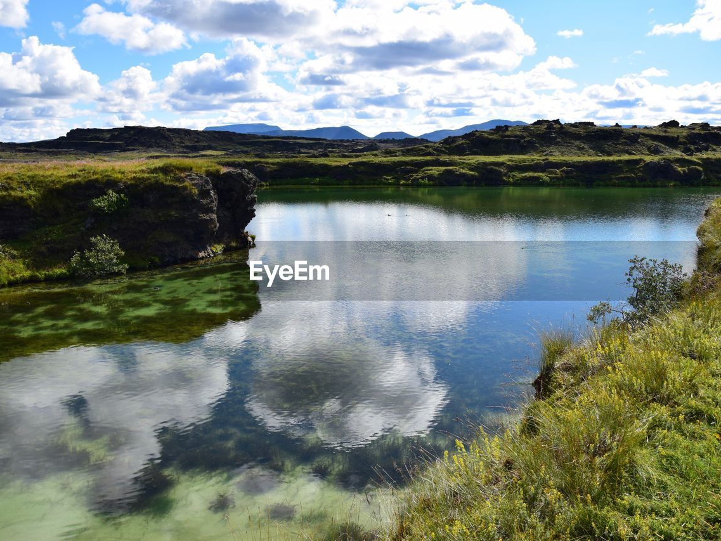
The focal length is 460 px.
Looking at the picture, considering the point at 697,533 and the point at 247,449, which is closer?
the point at 697,533

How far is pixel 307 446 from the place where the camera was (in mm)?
16248

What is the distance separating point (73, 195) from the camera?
1767 inches

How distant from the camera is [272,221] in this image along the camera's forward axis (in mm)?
78730

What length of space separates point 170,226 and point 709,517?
47.6 metres

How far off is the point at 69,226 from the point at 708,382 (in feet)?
159

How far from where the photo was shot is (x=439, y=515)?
905cm

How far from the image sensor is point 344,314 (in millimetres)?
30672

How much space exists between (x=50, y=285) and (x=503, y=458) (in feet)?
130

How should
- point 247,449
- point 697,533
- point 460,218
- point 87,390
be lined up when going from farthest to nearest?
1. point 460,218
2. point 87,390
3. point 247,449
4. point 697,533

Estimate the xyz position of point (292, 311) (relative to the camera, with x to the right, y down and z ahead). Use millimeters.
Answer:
(-4744, 2858, 31682)

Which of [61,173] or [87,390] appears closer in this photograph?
[87,390]

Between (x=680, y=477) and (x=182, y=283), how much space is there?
37.1 metres

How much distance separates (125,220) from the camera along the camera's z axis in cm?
4520

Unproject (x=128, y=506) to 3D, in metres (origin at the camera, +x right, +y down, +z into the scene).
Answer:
(-6.77, 6.89, 13.26)

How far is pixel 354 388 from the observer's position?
20576mm

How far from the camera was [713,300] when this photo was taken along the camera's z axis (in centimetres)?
1669

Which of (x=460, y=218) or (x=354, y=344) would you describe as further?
(x=460, y=218)

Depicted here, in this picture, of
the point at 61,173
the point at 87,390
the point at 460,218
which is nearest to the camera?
the point at 87,390

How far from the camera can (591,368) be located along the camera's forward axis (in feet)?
48.9

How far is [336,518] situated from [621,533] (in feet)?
24.9

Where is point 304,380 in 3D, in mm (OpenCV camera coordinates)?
(-2642, 5166, 21422)

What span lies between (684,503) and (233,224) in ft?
172
